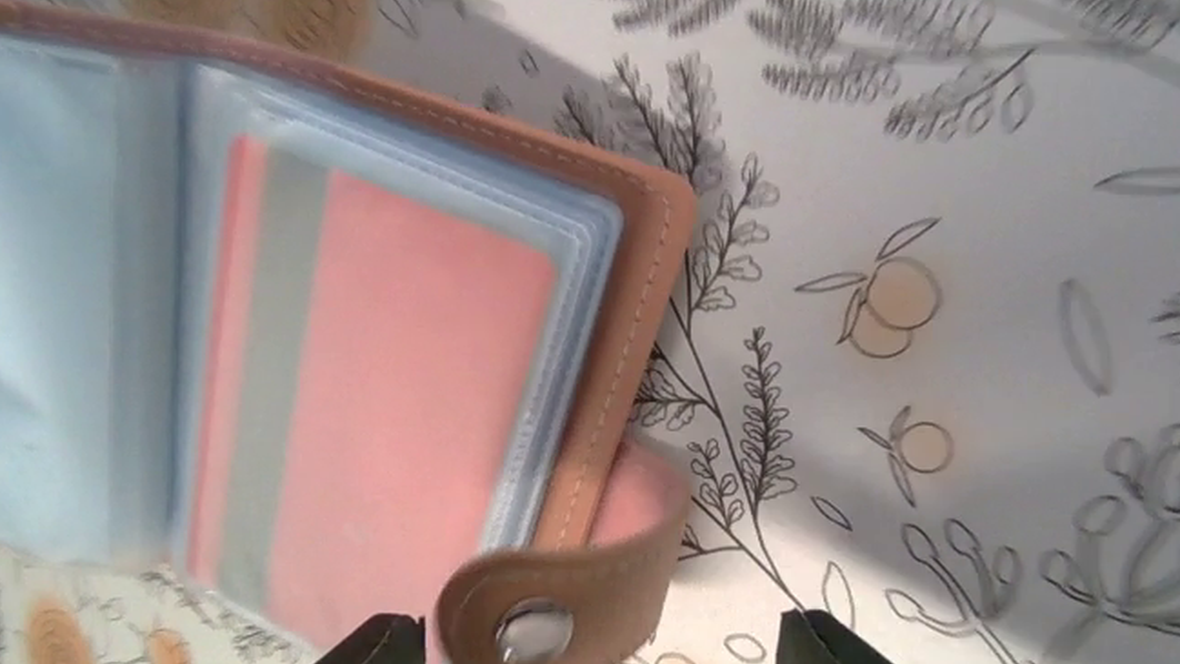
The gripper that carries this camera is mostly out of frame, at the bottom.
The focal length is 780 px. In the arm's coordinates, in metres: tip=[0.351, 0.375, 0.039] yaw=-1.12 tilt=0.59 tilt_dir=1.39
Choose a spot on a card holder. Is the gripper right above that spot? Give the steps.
Card holder: at (62, 122)
Where the gripper would land: (653, 617)
Offset right in the picture ≈ -0.074 m
Offset up in the picture ≈ 0.068 m
Picture right, in the arm's axes = (cos(yaw), sin(yaw)) = (cos(-1.12), sin(-1.12)) = (0.436, -0.900)
Picture up, in the arm's axes = (-sin(yaw), cos(yaw)) = (0.900, 0.436)
Move = offset right · picture right + offset up · picture up = -0.074 · (0.436, -0.900) + 0.068 · (0.900, 0.436) = (0.029, 0.096) m
Target = tip + move = (0.351, 0.375) + (0.029, 0.096) = (0.380, 0.471) m
Distance to move = √(0.029² + 0.096²) = 0.100 m
Lined up (within 0.02 m)? 0.100 ≥ 0.02, so no
